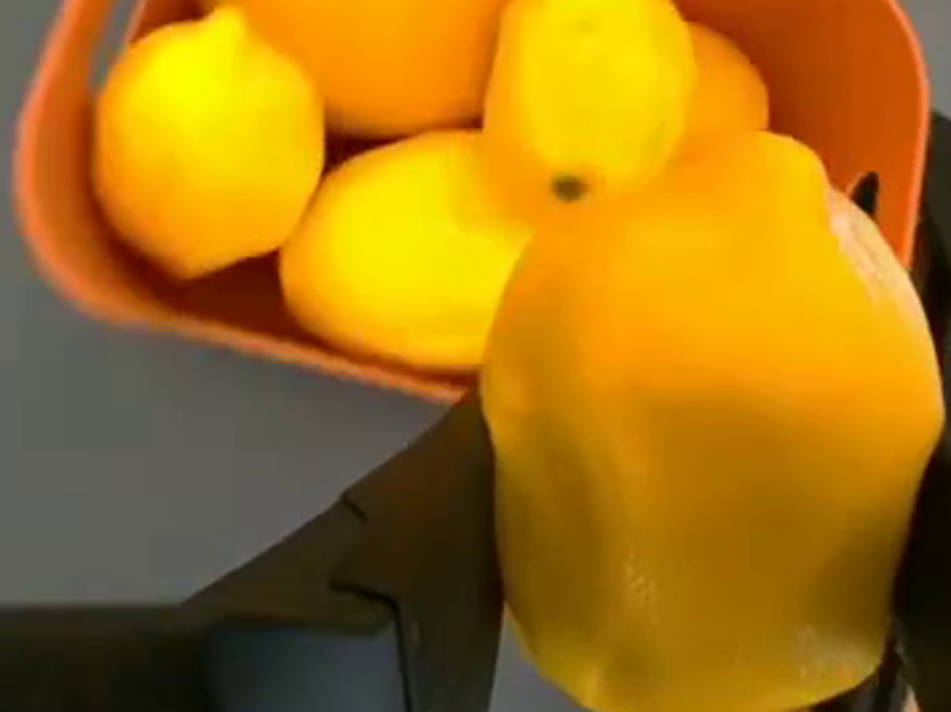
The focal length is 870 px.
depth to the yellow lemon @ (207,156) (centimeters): 19.0
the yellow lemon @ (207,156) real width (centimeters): 5.1
